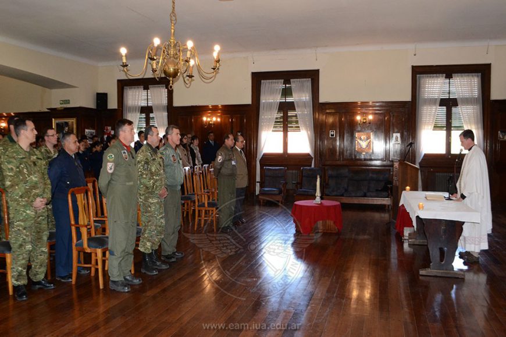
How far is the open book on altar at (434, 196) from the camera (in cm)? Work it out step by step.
Edges: (425, 197), (444, 197)
True size ≈ 25.0 cm
Size in pixels = 444 - 425 = 19 px
Focal length ≈ 420 px
Distance from the camera = focal length × true size / size in pixels = 420 × 25.0 / 19 = 552.6 cm
